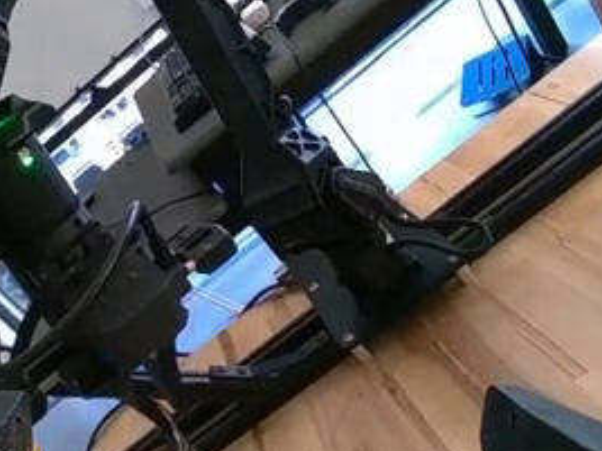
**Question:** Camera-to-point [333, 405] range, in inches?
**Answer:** 23.7 in

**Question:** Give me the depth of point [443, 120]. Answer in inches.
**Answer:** 114.5 in

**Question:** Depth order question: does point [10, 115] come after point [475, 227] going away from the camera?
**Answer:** no

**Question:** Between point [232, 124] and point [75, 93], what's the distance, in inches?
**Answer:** 109.1 in

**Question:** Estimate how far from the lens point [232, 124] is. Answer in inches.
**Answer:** 22.6 in

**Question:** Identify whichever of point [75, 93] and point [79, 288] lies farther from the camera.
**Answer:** point [75, 93]

